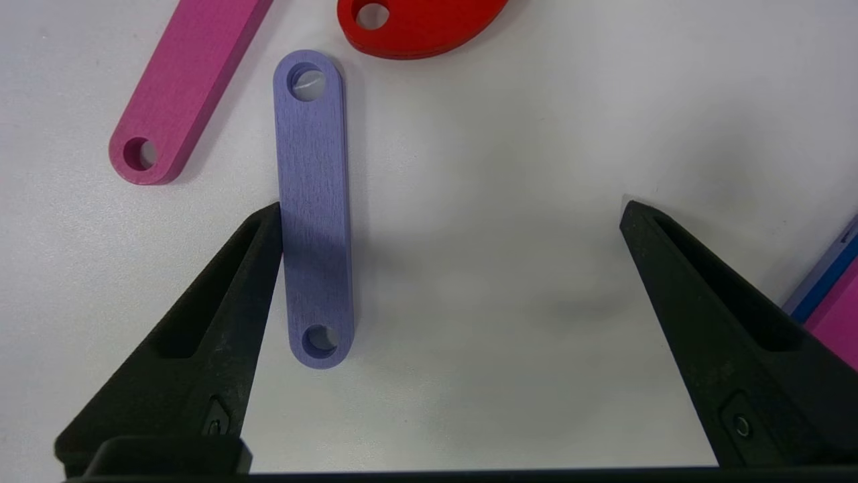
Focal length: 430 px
Operator: How wide does the short purple strip at pixel (314, 214) measure? Answer in a sentence.
Robot: It measures about 2.0 centimeters.
Operator: How much length does the short purple strip at pixel (314, 214) have? Tell me briefly.
Robot: Around 8.8 centimeters, longest side.
Operator: Depth to the pink strip at pixel (184, 87), please. Tell me briefly.
Robot: Around 11.5 centimeters.
